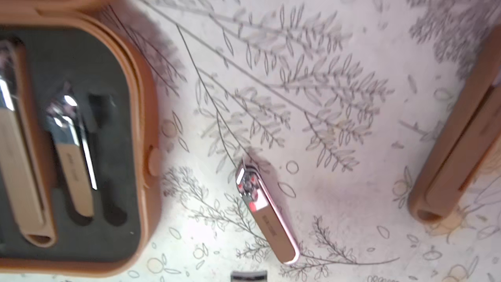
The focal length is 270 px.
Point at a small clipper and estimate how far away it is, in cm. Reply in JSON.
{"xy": [250, 184], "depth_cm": 12.3}
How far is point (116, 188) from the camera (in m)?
0.128
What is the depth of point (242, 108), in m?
0.125
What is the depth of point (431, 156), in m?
0.128
